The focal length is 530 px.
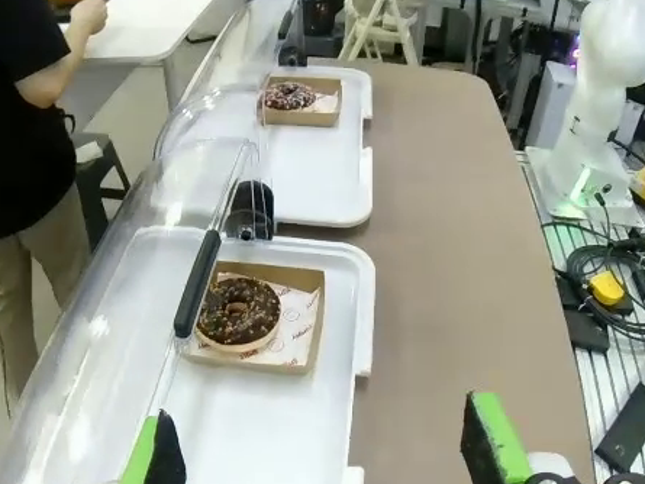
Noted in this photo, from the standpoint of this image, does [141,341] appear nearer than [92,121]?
Yes

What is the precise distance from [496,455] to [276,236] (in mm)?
572

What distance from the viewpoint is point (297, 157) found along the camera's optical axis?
2.778 ft

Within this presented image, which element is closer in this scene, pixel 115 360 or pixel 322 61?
pixel 115 360

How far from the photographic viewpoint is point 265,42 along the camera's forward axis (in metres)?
0.739

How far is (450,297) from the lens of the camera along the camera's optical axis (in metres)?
0.660

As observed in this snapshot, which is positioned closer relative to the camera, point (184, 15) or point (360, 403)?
point (360, 403)

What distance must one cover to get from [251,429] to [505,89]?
3.242 m

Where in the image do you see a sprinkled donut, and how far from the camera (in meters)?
(290,96), 0.954 meters

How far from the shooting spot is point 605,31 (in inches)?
32.94

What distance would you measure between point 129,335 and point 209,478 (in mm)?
189

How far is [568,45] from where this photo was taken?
2.814 m

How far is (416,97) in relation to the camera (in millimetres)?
1086

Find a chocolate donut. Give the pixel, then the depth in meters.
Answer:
(238, 312), 0.570 meters

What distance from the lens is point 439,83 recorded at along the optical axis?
1.152 m

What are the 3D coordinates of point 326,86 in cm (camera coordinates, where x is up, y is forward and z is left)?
(31.3, 102.9, -1.3)

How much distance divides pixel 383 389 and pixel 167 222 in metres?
0.348

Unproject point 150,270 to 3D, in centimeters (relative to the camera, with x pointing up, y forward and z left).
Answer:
(-3.3, 61.0, 20.7)

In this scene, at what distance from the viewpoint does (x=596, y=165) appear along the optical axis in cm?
99.9
